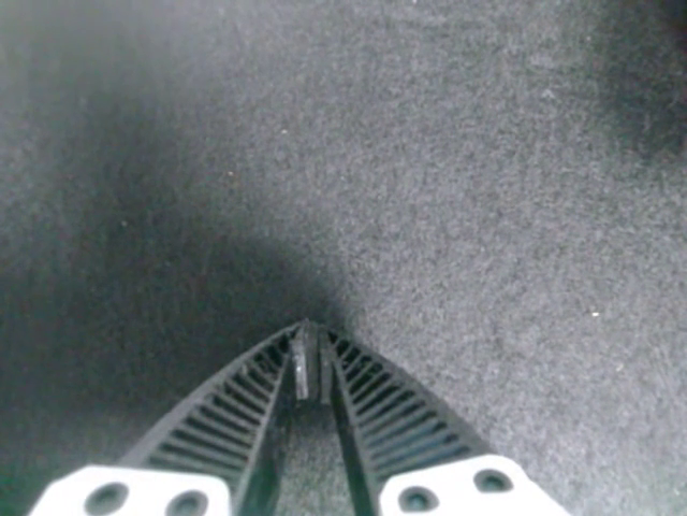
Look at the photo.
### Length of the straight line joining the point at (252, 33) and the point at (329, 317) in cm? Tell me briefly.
approx 7.9 cm

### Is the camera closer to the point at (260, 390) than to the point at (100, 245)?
Yes.

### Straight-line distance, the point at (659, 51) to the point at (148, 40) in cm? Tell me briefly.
Approximately 14.1 cm.

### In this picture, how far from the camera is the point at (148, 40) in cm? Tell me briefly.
Roughly 13.1 cm from the viewpoint.

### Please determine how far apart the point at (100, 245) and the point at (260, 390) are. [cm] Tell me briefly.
It's about 5.9 cm.

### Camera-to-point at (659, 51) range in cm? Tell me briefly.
About 13.6 cm.

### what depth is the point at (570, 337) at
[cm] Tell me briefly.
Close to 13.0 cm.

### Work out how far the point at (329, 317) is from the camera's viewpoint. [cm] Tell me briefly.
Roughly 12.5 cm from the viewpoint.

